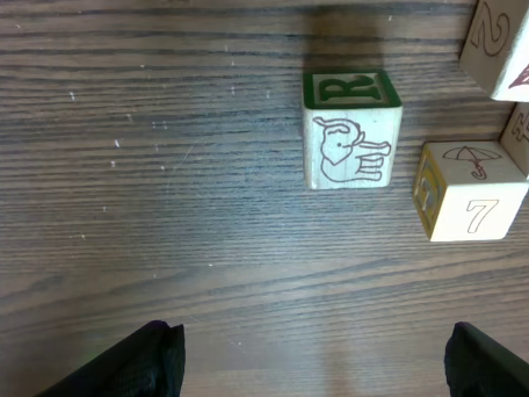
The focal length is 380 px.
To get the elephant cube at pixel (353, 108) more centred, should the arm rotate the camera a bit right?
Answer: yes
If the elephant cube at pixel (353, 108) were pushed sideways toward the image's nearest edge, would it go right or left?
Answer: right
